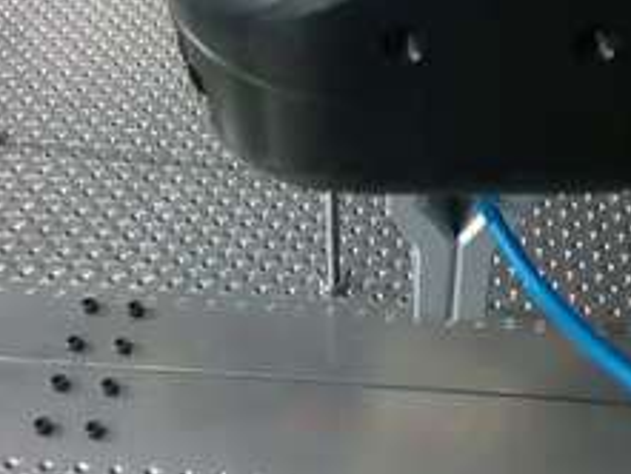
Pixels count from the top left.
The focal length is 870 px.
point [101, 1] vs point [238, 401] farther: Point [101, 1]
range offset point [249, 169] behind point [398, 424]: 15.8 centimeters
Euclidean distance point [238, 401] to point [478, 344]: 15.7 centimeters
depth to point [478, 344]: 55.6 centimeters
direct distance point [249, 169]–point [398, 424]: 24.9 centimeters
